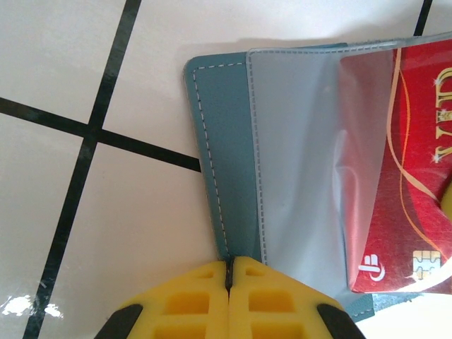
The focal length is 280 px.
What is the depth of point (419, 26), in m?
0.105
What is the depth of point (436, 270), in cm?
9.9
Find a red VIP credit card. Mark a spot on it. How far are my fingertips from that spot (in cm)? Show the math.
Where the fingertips would meet: pixel (228, 272), depth ≈ 9.4 cm
Red VIP credit card: pixel (408, 245), depth ≈ 9.9 cm
Ahead = object depth − fingertip depth = 9.9 − 9.4 = 0.5 cm
Right of the fingertips ≈ 6.4 cm
Down from the fingertips ≈ -0.8 cm
Straight-line distance = √(ahead² + right² + down²) = √(0.5² + 6.4² + (-0.8)²) = 6.5 cm
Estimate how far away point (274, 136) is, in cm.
8.8
